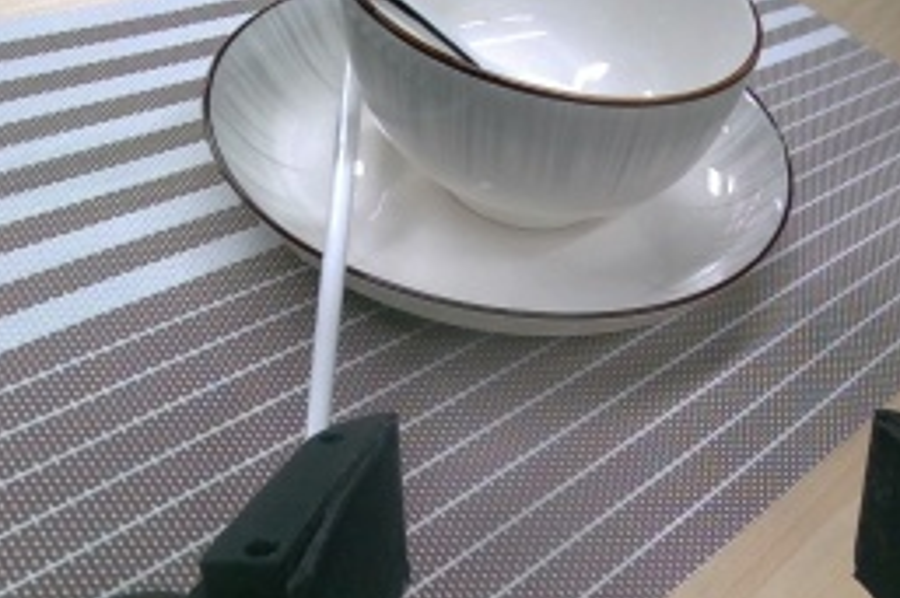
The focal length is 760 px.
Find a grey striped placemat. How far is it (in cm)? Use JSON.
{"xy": [68, 302], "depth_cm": 20.3}
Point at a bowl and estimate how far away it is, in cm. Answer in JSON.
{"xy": [558, 131], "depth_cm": 17.8}
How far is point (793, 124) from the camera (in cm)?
32.8
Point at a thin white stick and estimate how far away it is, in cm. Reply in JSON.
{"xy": [344, 148], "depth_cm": 20.2}
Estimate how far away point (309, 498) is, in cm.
7.7
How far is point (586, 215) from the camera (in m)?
0.21
